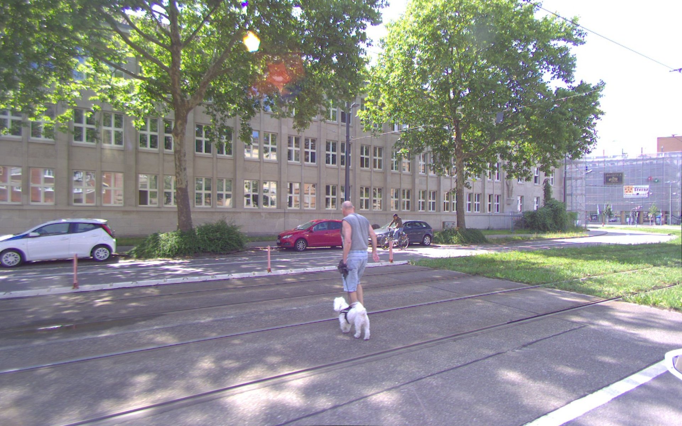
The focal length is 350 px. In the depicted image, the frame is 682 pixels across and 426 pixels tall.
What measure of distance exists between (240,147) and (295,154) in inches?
182

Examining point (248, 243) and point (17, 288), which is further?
point (248, 243)

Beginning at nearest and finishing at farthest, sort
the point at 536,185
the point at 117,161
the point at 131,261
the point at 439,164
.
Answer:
the point at 131,261
the point at 117,161
the point at 439,164
the point at 536,185

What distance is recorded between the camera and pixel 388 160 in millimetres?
31414

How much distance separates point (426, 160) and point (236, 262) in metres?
22.5

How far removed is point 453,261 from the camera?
10590mm

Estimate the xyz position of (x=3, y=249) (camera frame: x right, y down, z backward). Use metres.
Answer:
(-10.57, 1.00, -10.86)

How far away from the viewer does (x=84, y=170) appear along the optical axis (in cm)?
2071

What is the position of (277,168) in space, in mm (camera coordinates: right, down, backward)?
(-5003, -3457, -26465)

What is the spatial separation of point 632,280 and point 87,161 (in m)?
25.4

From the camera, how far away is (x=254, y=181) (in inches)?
1224

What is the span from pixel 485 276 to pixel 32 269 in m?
12.3

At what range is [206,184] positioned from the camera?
29610 millimetres

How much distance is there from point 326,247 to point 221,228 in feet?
15.5

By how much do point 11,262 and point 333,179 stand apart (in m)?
20.8

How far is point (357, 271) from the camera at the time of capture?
492 centimetres

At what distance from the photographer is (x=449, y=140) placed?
84.9ft

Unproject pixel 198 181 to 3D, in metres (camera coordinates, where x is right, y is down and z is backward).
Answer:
(-9.98, -2.27, -23.97)

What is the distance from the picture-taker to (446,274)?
8.52 meters

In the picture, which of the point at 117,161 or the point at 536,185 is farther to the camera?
the point at 536,185

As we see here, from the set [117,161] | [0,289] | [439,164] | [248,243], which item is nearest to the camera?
[0,289]

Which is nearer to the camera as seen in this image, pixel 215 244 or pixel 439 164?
pixel 215 244

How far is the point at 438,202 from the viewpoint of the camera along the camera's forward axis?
3473cm
